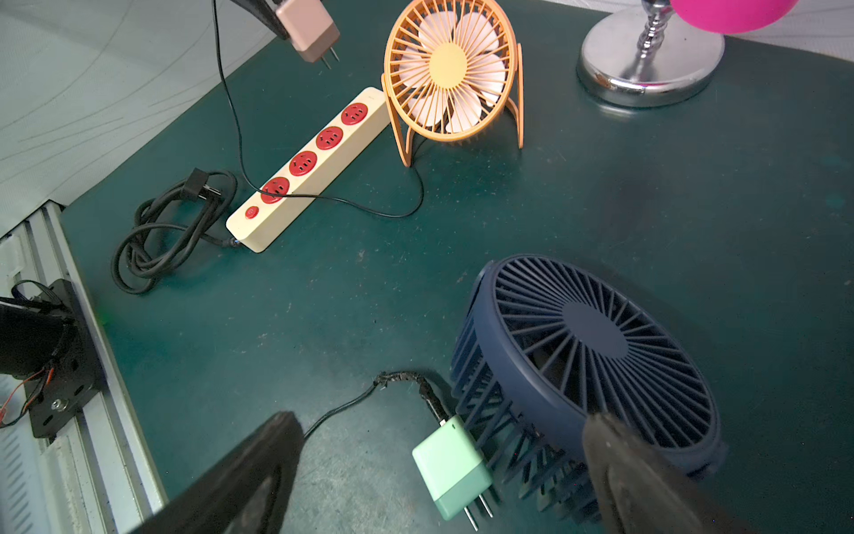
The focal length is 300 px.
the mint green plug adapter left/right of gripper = Right.
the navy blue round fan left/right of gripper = Right.
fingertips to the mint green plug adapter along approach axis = 6.4 centimetres.
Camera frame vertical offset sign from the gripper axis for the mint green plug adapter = Down.
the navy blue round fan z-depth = 16.4 centimetres.
